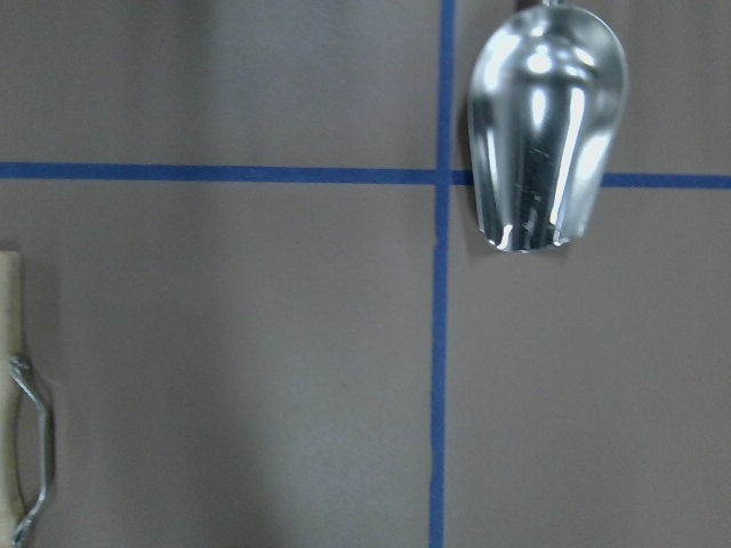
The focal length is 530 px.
(1) How far is pixel (45,446) from me, looking through this camera?
Solution: around 325 millimeters
(2) Report the point-to-point distance between pixel (223,520) and pixel (45,446).
Solution: around 119 millimeters
(3) what is distance of pixel (505,383) to the camera
Solution: around 359 millimeters
(4) How far is pixel (711,251) from me, looking through this camera?
Solution: around 372 millimeters
(5) Depth of pixel (223,520) from the viewer?
Solution: around 341 millimeters
(6) Say the depth of pixel (254,498).
Solution: around 343 millimeters
